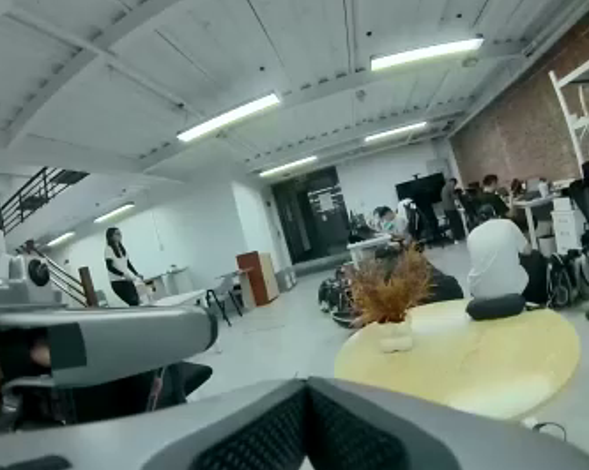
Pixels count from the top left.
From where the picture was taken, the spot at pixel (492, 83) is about 3.46 m away.
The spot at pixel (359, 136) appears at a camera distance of 4.69 m.
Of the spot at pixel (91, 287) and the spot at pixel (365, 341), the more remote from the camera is the spot at pixel (91, 287).
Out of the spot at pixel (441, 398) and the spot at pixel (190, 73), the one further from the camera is the spot at pixel (190, 73).
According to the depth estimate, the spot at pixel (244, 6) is 1.71 m from the camera.
